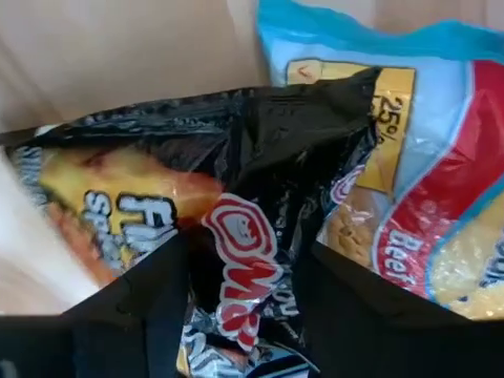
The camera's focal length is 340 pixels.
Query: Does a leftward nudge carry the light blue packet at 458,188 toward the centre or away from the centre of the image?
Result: Toward the centre
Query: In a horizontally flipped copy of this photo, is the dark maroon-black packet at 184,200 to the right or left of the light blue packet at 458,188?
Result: Right
